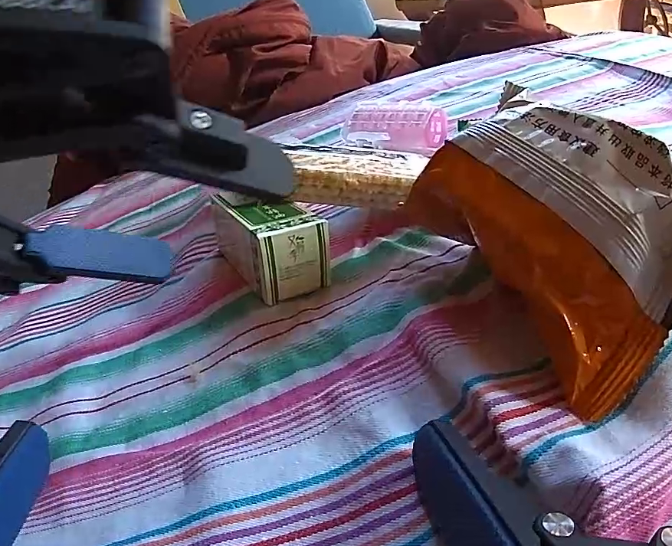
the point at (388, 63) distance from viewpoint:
19 inches
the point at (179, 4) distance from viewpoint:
33 inches
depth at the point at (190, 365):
7 inches
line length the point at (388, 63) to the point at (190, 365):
17 inches
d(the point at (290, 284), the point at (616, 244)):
5 inches
